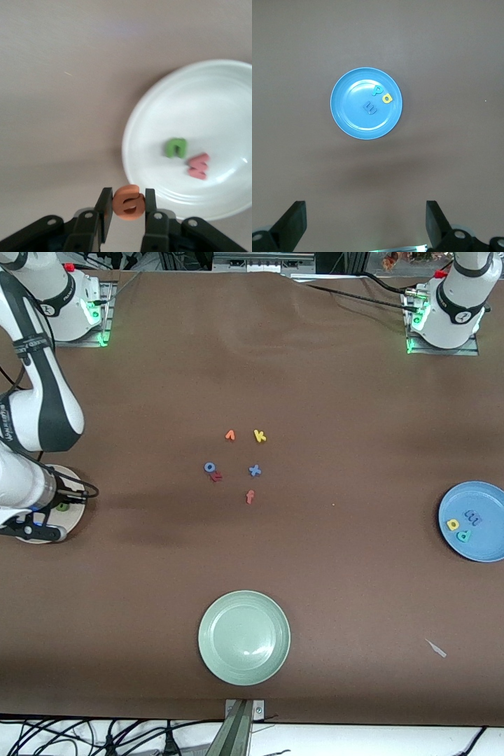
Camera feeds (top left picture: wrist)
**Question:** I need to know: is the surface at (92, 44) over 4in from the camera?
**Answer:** Yes

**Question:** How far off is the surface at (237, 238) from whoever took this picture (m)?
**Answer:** 0.297

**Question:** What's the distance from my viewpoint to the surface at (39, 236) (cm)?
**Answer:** 10.3

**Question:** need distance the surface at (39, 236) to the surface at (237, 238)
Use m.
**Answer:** 0.314

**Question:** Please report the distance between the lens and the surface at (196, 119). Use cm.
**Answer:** 23.0

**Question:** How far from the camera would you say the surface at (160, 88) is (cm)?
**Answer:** 20.2

